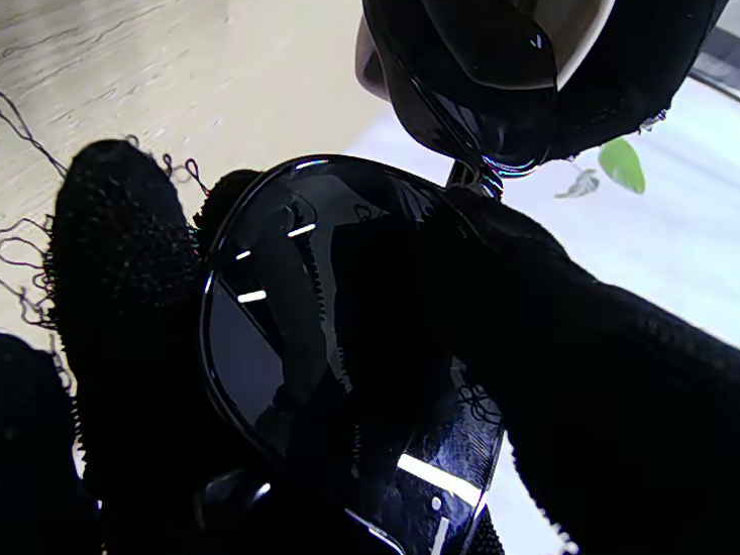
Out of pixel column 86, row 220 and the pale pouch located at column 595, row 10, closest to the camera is pixel column 86, row 220.
